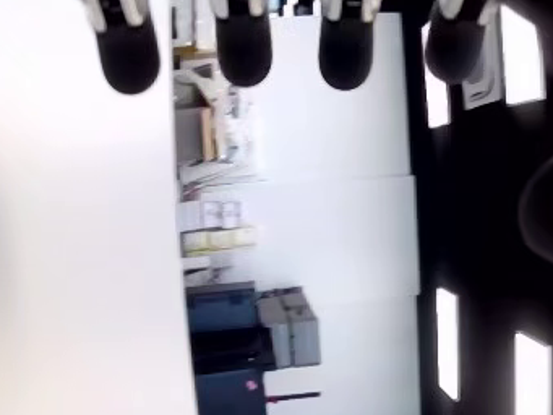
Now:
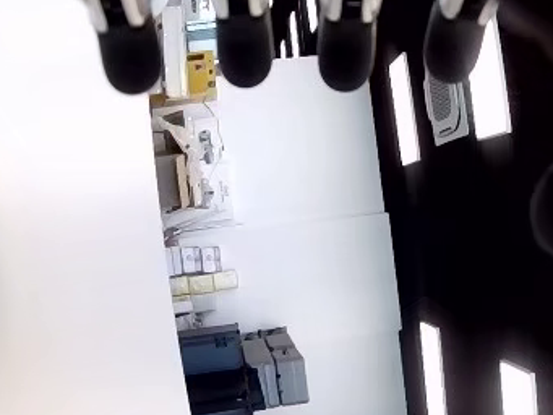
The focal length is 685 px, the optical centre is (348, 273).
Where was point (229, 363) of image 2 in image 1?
[243, 322]
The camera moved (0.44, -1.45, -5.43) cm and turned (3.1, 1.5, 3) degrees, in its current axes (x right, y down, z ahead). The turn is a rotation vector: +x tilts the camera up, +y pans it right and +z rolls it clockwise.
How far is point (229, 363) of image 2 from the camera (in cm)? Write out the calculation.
Match in image 1: (243, 322)
Lens distortion: small
With the camera's turn undone = (243, 322) rotated by (-3.1, -1.5, -3) degrees = (228, 366)
Shift in y = 366 - 363 = 3 px, too small to triangulate
Estimated depth ≈ 493.2 cm
